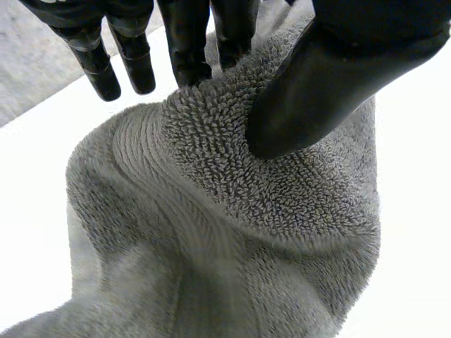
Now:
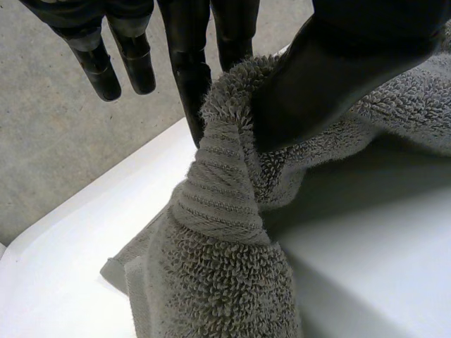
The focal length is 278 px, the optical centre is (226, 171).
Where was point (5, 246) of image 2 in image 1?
out of view
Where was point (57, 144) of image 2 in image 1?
out of view
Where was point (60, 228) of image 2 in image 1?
out of view
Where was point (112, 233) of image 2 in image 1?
out of view
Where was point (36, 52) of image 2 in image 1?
out of view
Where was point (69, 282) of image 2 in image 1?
out of view
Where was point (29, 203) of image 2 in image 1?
out of view
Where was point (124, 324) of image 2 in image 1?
out of view
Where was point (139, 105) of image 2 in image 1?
out of view
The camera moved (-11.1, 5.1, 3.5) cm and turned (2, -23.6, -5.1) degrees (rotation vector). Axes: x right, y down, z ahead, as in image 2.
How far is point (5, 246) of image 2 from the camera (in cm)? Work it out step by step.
Same point in image 1: out of view, so can't triangulate
Estimated depth ≈ 60.5 cm
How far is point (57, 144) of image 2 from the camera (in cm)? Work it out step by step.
Same point in image 1: out of view, so can't triangulate
Estimated depth ≈ 62.4 cm
